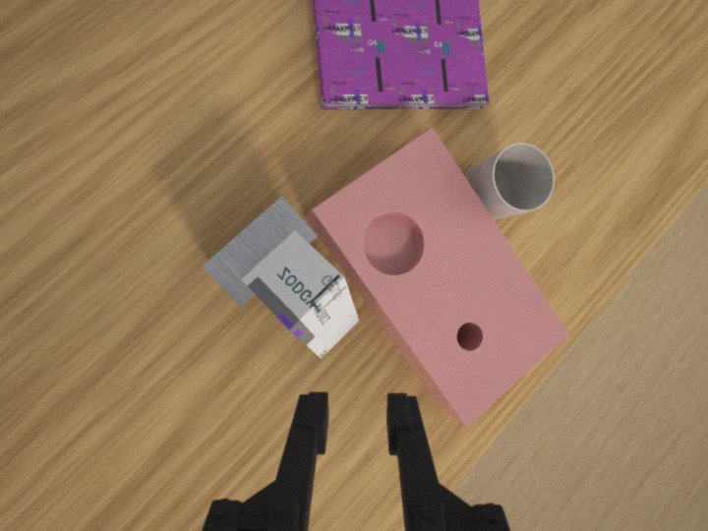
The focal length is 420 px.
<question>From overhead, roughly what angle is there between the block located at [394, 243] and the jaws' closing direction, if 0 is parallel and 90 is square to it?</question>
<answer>53°</answer>
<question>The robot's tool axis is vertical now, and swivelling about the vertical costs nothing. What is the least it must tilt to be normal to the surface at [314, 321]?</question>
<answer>65°</answer>
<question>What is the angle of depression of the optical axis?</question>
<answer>77°</answer>
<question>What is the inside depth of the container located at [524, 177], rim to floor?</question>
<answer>5.7 cm</answer>
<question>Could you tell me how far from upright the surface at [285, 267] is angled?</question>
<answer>65°</answer>
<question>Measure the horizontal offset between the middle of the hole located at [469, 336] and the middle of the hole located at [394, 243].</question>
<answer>10.1 cm</answer>
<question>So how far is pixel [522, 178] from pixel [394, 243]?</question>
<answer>14.2 cm</answer>
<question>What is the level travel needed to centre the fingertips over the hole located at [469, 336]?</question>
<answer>13.8 cm</answer>
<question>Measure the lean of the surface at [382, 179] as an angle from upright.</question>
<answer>90°</answer>
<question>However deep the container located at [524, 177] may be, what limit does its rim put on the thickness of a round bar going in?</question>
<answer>5.5 cm</answer>
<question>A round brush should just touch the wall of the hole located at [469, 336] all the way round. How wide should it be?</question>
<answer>2.4 cm</answer>
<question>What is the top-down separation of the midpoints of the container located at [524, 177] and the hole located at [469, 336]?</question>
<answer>13.9 cm</answer>
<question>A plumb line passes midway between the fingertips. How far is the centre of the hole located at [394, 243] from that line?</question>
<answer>10.4 cm</answer>
